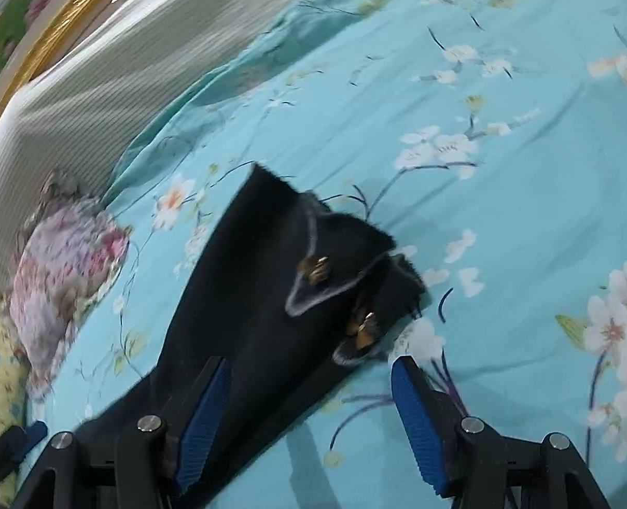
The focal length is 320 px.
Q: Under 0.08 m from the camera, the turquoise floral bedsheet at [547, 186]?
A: No.
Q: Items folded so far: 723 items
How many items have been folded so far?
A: 723 items
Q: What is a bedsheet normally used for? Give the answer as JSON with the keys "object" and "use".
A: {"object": "bedsheet", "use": "covering a mattress for sleeping on"}
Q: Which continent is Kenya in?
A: Kenya is in Africa.
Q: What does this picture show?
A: A gripper with blue pads on its fingers is held over a folded black cloth item with two decorative metallic pieces, lying on light blue floral fabric.
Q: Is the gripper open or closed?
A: It is open
